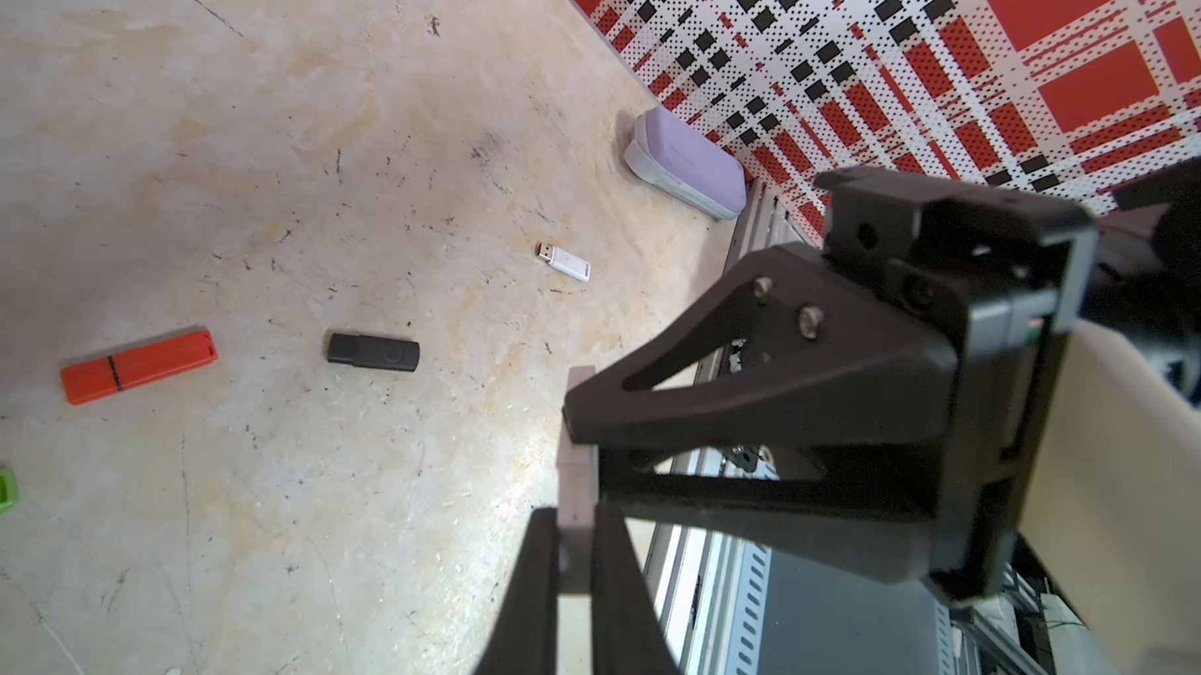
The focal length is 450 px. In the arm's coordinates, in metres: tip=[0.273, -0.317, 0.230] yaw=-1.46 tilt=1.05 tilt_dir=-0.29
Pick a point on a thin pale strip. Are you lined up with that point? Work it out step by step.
Thin pale strip: at (577, 488)
Where the gripper would land if lowered vertically: (358, 517)
Gap right in the picture ≈ 0.000 m
Gap up in the picture ≈ 0.007 m
Picture right, in the arm's axes = (cos(yaw), sin(yaw)) = (cos(-1.46), sin(-1.46)) = (0.111, -0.994)
Picture up, in the arm's axes = (-sin(yaw), cos(yaw)) = (0.994, 0.111)
Move = gap right * picture right + gap up * picture up = 0.000 * (0.111, -0.994) + 0.007 * (0.994, 0.111) = (0.007, 0.001) m
Target = tip + move = (0.273, -0.317) + (0.007, 0.001) = (0.280, -0.316) m
Distance to move = sqrt(0.007^2 + 0.001^2) = 0.007 m
Lined up (within 0.02 m)? 0.007 < 0.02, so yes
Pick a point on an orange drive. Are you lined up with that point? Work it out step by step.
Orange drive: at (137, 366)
Where the gripper would land if lowered vertically: (358, 517)
Gap right in the picture ≈ -0.117 m
Gap up in the picture ≈ 0.063 m
Picture right, in the arm's axes = (cos(yaw), sin(yaw)) = (cos(-1.46), sin(-1.46)) = (0.111, -0.994)
Picture up, in the arm's axes = (-sin(yaw), cos(yaw)) = (0.994, 0.111)
Move = gap right * picture right + gap up * picture up = -0.117 * (0.111, -0.994) + 0.063 * (0.994, 0.111) = (0.050, 0.123) m
Target = tip + move = (0.273, -0.317) + (0.050, 0.123) = (0.323, -0.194) m
Distance to move = sqrt(0.050^2 + 0.123^2) = 0.133 m
Lined up (within 0.02 m)? 0.133 >= 0.02, so no
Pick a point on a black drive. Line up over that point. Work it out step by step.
Black drive: at (375, 353)
Where the gripper would land if lowered vertically: (358, 517)
Gap right in the picture ≈ -0.008 m, after correcting for the viewing angle (in raw pixels, the point is right of the landing spot)
Gap up in the picture ≈ 0.088 m
Picture right, in the arm's axes = (cos(yaw), sin(yaw)) = (cos(-1.46), sin(-1.46)) = (0.111, -0.994)
Picture up, in the arm's axes = (-sin(yaw), cos(yaw)) = (0.994, 0.111)
Move = gap right * picture right + gap up * picture up = -0.008 * (0.111, -0.994) + 0.088 * (0.994, 0.111) = (0.087, 0.018) m
Target = tip + move = (0.273, -0.317) + (0.087, 0.018) = (0.360, -0.299) m
Distance to move = sqrt(0.087^2 + 0.018^2) = 0.089 m
Lined up to begin with (within 0.02 m)? 0.089 >= 0.02, so no
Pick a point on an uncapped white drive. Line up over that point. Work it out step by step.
Uncapped white drive: at (564, 260)
Where the gripper would land if lowered vertically: (358, 517)
Gap right in the picture ≈ 0.134 m
Gap up in the picture ≈ 0.194 m
Picture right, in the arm's axes = (cos(yaw), sin(yaw)) = (cos(-1.46), sin(-1.46)) = (0.111, -0.994)
Picture up, in the arm's axes = (-sin(yaw), cos(yaw)) = (0.994, 0.111)
Move = gap right * picture right + gap up * picture up = 0.134 * (0.111, -0.994) + 0.194 * (0.994, 0.111) = (0.208, -0.112) m
Target = tip + move = (0.273, -0.317) + (0.208, -0.112) = (0.481, -0.429) m
Distance to move = sqrt(0.208^2 + (-0.112)^2) = 0.236 m
Lined up to begin with (within 0.02 m)? 0.236 >= 0.02, so no
